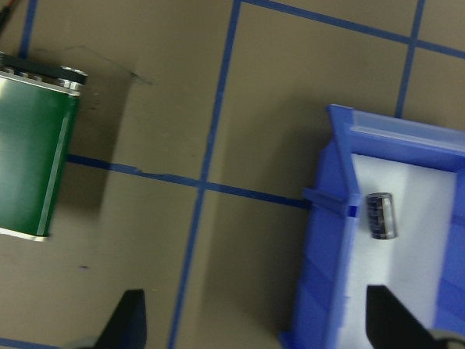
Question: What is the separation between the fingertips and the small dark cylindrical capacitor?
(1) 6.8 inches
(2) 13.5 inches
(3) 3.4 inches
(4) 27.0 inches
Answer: 2

